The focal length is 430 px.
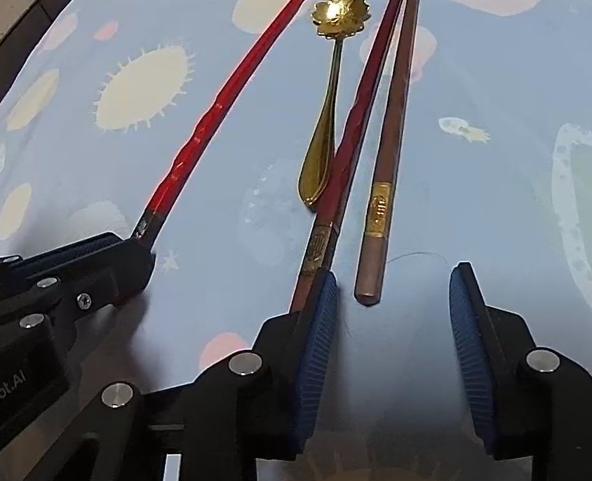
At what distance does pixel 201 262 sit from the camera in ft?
0.506

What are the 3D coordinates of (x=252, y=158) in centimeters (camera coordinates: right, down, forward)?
(-1.7, -3.1, 16.8)

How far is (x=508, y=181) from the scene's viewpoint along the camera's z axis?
0.423 feet

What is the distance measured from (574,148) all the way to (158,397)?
0.146 m

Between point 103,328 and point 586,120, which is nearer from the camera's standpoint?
point 586,120

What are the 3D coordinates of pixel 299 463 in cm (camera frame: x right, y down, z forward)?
(-0.2, 6.4, 11.3)

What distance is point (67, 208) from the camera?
0.194 m

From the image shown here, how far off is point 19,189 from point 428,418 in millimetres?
237

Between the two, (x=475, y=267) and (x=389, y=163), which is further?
(x=389, y=163)

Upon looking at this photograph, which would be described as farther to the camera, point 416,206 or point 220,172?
point 220,172

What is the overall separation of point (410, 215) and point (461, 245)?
19 millimetres

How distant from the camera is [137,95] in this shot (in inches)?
8.51

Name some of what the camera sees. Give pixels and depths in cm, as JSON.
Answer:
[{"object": "brown chopstick", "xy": [391, 123], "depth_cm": 15.3}]

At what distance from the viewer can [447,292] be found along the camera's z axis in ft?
0.398

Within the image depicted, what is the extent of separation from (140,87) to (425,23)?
0.502ft

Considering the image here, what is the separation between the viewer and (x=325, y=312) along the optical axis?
114mm

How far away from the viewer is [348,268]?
135 millimetres

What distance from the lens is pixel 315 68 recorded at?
0.596 feet
